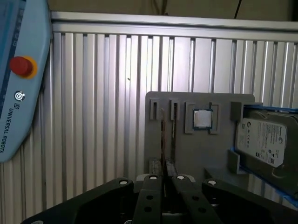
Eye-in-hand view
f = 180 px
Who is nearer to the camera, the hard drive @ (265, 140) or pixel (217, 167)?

The hard drive @ (265, 140)

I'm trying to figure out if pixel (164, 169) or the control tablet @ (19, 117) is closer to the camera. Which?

Pixel (164, 169)

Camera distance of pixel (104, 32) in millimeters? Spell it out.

Three hundred thirty-one millimetres

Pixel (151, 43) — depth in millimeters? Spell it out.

Three hundred thirty-eight millimetres

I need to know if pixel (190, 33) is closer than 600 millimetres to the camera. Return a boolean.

True

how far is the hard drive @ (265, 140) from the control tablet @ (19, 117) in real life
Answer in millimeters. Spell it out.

Three hundred ninety-three millimetres

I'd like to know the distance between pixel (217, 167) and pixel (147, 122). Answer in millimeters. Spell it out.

One hundred sixty-two millimetres

